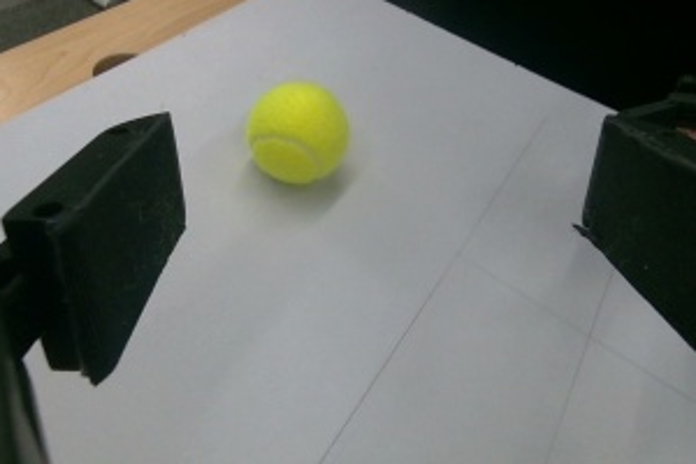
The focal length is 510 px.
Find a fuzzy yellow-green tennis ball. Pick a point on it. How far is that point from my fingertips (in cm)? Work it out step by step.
Where the fingertips would meet: at (374, 163), depth ≈ 10.8 cm
Fuzzy yellow-green tennis ball: at (295, 124), depth ≈ 30.3 cm
Ahead = object depth − fingertip depth = 30.3 − 10.8 = 19.5 cm
Right of the fingertips ≈ -3.9 cm
Down from the fingertips ≈ -3.2 cm
Total distance = √(ahead² + right² + down²) = √(19.5² + (-3.9)² + (-3.2)²) = 20.1 cm
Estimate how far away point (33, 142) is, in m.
0.335
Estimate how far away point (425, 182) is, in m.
0.372
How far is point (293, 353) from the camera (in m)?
0.268
